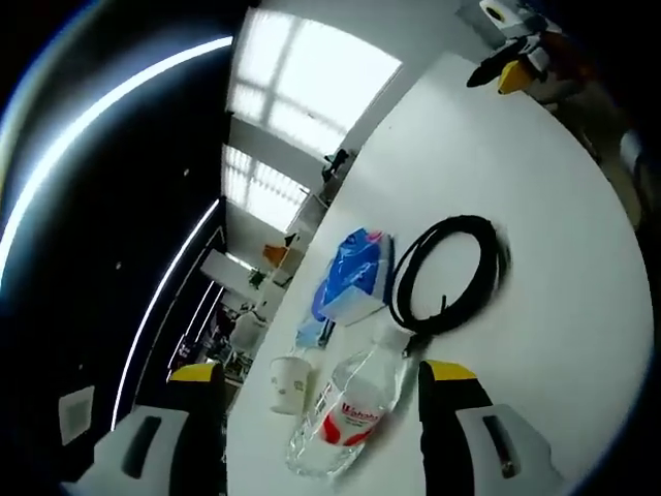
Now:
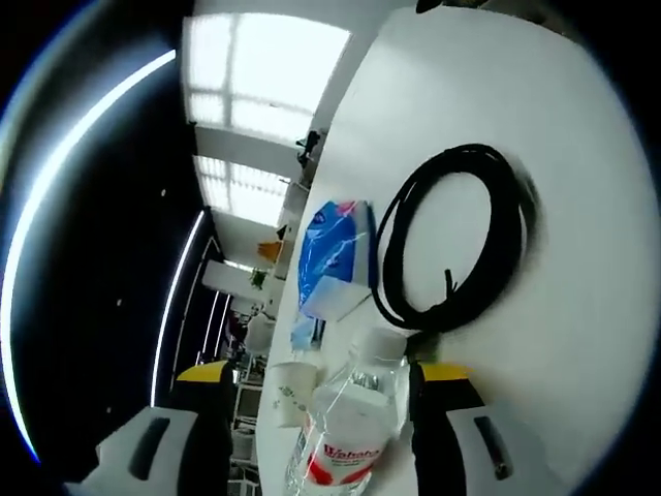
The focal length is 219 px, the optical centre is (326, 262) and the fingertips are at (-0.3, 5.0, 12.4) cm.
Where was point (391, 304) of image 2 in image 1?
[401, 313]
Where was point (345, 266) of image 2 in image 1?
[368, 281]
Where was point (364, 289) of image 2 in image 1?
[378, 302]
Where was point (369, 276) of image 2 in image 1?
[384, 292]
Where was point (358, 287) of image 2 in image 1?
[374, 300]
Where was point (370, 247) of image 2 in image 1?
[388, 271]
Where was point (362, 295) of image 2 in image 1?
[375, 306]
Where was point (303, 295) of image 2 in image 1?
[325, 298]
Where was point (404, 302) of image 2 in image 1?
[410, 313]
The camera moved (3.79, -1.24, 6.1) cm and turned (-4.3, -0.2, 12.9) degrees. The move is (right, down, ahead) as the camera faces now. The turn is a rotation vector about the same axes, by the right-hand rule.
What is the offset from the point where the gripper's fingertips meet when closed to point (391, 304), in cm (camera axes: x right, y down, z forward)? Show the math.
Same point in image 1: (401, 313)
Lens distortion: small
With the camera's turn undone = (401, 313) rotated by (4.3, 0.2, -12.9) degrees = (409, 278)
Disparity in y = 278 - 304 = -26 px
Pixels from centre = 278 - 262 = 16 px
Depth = (focal length * move down - pixels from centre * move ahead) / disparity = (219 * (-1.24) - 16 * 6.1) / (-26) = (-271.56 - 97.6) / (-26) = -369.16 / (-26) = 14.2 cm
Right of the camera ~ 4.5 cm
Down from the camera ~ 2.9 cm
Offset = (right, down, depth) - fingertips = (4.5, 2.9, 14.2) - (-0.3, 5.0, 12.4) = (4.8, -2.1, 1.8) cm
If I closed now, would that point be between the fingertips? no
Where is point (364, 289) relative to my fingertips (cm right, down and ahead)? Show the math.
Same point in image 1: (378, 302)
Lens distortion: too large to triangulate
Estimated depth ~ 20.8 cm
Right of the camera ~ 3.7 cm
Down from the camera ~ 2.7 cm
Offset = (right, down, depth) - fingertips = (3.7, 2.7, 20.8) - (-0.3, 5.0, 12.4) = (4.0, -2.3, 8.4) cm
If I closed now, would that point be between the fingertips? no
